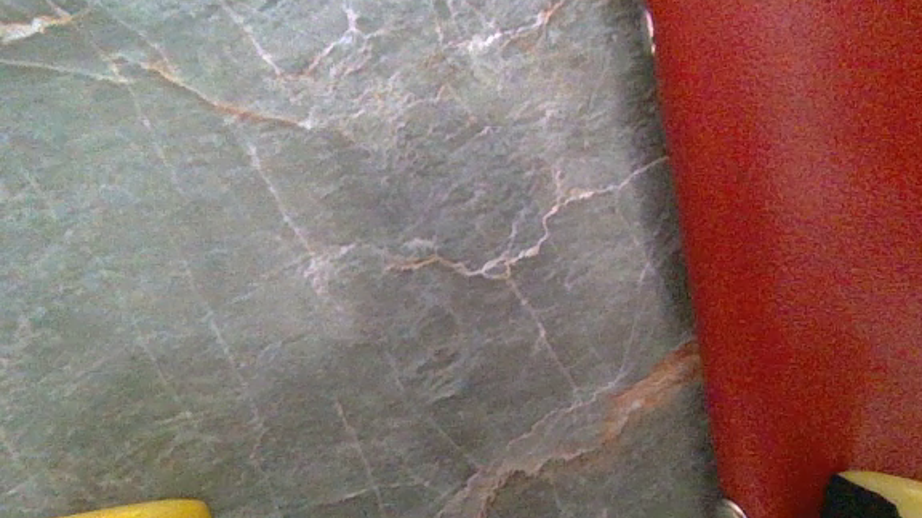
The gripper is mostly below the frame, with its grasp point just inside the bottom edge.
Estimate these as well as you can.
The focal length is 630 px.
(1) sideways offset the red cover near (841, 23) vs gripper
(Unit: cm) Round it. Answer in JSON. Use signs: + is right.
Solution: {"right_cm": 4}
